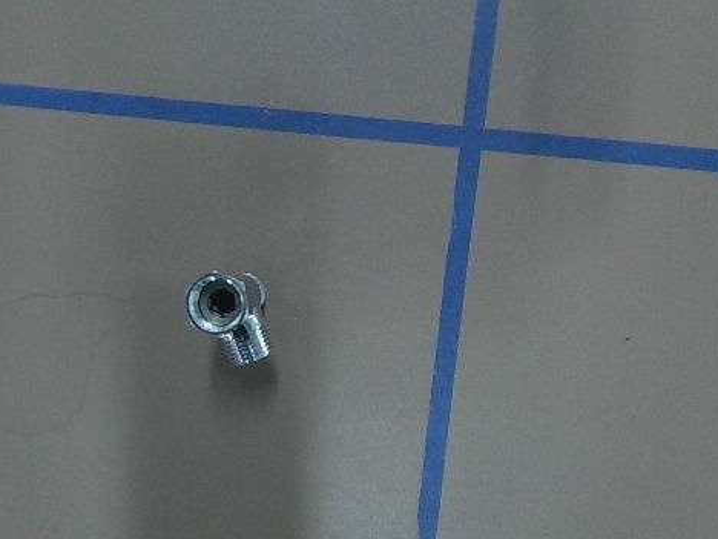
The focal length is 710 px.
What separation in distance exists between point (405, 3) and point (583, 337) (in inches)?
6.79

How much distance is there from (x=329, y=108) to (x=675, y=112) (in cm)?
15.6

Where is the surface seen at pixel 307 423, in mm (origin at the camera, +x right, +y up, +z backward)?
(-24, -73, -334)

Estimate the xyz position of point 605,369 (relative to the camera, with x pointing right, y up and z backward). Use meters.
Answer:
(0.114, -0.046, -0.328)

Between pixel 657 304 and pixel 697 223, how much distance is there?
1.60 inches

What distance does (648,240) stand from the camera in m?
0.33

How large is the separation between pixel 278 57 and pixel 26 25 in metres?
0.12

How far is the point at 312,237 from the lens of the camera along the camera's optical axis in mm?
331

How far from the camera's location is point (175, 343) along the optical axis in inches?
13.18

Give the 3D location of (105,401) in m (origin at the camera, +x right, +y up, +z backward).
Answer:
(-0.122, -0.064, -0.337)

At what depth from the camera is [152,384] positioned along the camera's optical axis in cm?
33.6

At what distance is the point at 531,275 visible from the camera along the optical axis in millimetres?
328

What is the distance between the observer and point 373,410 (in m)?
0.33

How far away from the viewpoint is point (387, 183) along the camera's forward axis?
12.93 inches

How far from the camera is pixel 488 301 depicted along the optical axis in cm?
32.9

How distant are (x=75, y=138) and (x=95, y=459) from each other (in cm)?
15.4

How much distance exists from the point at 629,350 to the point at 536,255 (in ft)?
0.20

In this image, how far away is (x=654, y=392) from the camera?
1.075ft
